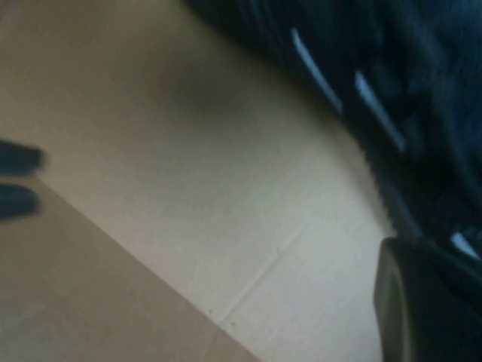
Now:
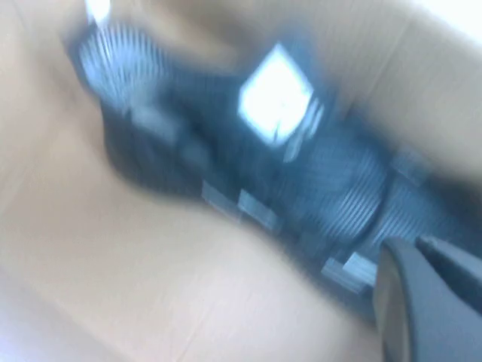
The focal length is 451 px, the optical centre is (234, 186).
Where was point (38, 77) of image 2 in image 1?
out of view
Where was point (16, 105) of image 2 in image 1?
out of view
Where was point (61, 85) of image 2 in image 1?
out of view
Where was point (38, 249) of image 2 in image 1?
out of view
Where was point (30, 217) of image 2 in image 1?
out of view
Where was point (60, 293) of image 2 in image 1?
out of view
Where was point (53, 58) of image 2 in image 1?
out of view
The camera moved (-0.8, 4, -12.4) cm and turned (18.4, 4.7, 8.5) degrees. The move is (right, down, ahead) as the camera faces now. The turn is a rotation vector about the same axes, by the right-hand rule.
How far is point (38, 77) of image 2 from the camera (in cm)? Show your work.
Same point in image 1: out of view, so can't triangulate
Estimated depth ≈ 34.2 cm
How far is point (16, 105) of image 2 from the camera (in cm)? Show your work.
Same point in image 1: out of view, so can't triangulate
Estimated depth ≈ 33.8 cm
